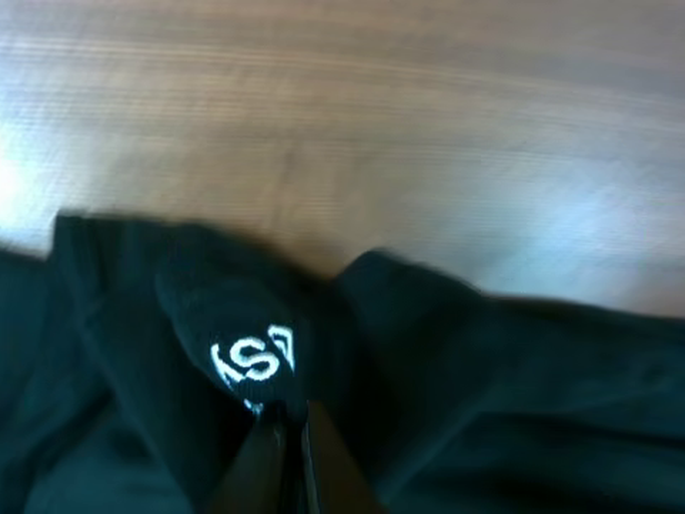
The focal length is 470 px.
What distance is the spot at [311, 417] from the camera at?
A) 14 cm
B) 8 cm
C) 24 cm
B

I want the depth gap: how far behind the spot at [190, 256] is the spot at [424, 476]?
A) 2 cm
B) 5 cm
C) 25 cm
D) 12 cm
B

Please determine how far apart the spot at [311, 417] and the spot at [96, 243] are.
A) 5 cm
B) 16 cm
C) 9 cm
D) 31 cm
B

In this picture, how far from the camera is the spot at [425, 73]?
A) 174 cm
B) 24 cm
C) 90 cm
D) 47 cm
B

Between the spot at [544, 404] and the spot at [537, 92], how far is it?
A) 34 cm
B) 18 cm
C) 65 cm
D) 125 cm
B

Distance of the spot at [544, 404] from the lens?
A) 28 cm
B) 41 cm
A

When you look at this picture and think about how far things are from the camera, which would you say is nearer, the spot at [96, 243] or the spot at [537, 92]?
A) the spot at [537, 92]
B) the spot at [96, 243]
B

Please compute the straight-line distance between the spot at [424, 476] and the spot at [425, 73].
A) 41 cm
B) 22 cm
B

